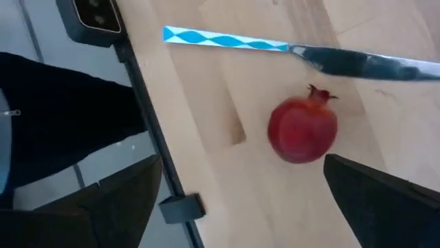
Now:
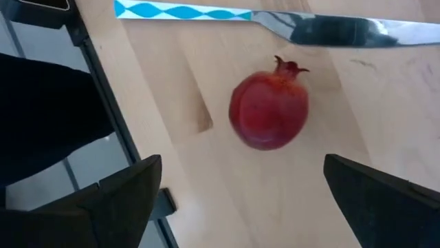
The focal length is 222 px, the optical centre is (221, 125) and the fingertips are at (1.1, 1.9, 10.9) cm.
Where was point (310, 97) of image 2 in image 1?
[339, 120]
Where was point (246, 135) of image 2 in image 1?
[283, 150]
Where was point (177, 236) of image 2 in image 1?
[203, 237]
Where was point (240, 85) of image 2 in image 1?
[279, 108]
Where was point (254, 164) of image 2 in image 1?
[284, 175]
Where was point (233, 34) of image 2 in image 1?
[270, 62]
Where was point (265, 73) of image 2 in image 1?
[300, 98]
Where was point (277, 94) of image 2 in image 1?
[311, 117]
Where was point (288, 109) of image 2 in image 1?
[320, 130]
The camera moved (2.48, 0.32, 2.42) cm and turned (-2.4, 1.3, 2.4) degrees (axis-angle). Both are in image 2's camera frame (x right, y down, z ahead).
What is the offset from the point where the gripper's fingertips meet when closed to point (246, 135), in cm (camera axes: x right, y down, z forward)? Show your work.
Same point in image 1: (283, 150)
Lens distortion: small
With the camera's turn undone = (283, 150) rotated by (2.4, -1.3, -2.4) degrees = (278, 138)
Disparity in x = 278 − 246 = 32 px
Pixels from centre = 278 − 221 = 57 px
Depth = (focal length × move right − pixels from centre × move ahead) ÷ disparity = (222 × 2.48 − 57 × 2.42) ÷ 32 = (550.56 − 137.94) ÷ 32 = 412.62 ÷ 32 = 12.9 cm
Right of the camera = (x − centre x) × depth ÷ focal length = (246 − 221) × 12.9 ÷ 222 = 1.5 cm
Down from the camera = (y − centre y) × depth ÷ focal length = (135 − 125) × 12.9 ÷ 222 = 0.6 cm
From the fingertips = (right, down, depth) − fingertips = (1.5, 0.6, 12.9) − (1.1, 1.9, 10.9) = (0.4, -1.3, 2.0) cm
If I closed now, would that point be between the fingertips? no
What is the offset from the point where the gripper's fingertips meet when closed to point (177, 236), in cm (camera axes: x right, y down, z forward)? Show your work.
Same point in image 1: (203, 237)
Lens distortion: small
With the camera's turn undone = (203, 237) rotated by (2.4, -1.3, -2.4) degrees = (203, 227)
Disparity in x = 203 − 177 = 26 px
Pixels from centre = 203 − 221 = -18 px
Depth = (focal length × move right − pixels from centre × move ahead) ÷ disparity = (222 × 2.48 − (-18) × 2.42) ÷ 26 = (550.56 − (-43.56)) ÷ 26 = 594.12 ÷ 26 = 22.9 cm
Right of the camera = (x − centre x) × depth ÷ focal length = (177 − 221) × 22.9 ÷ 222 = -4.5 cm
Down from the camera = (y − centre y) × depth ÷ focal length = (236 − 125) × 22.9 ÷ 222 = 11.4 cm
From the fingertips = (right, down, depth) − fingertips = (-4.5, 11.4, 22.9) − (1.1, 1.9, 10.9) = (-5.6, 9.5, 12.0) cm
If I closed now, would that point be between the fingertips? no
